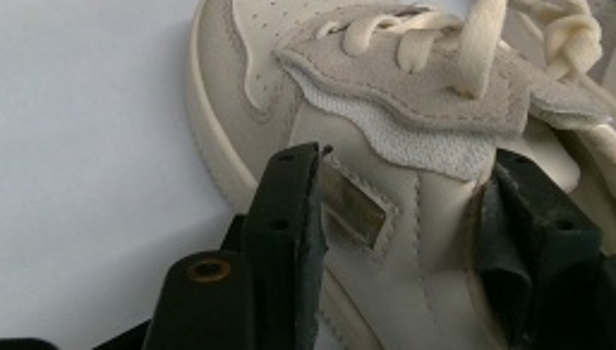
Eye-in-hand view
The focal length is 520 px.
What's the difference between how far the point at (200, 200) is and how far the point at (240, 312) is from the camera (millimetres)?
Answer:
about 84 millimetres
Report the depth difference of the point at (238, 41) with respect to the point at (437, 240). Report lengths in millimetres.
Answer:
about 44 millimetres
How much distance lies between the point at (437, 240) and the point at (238, 41), point to point (millimetres)?
Answer:
about 72 millimetres
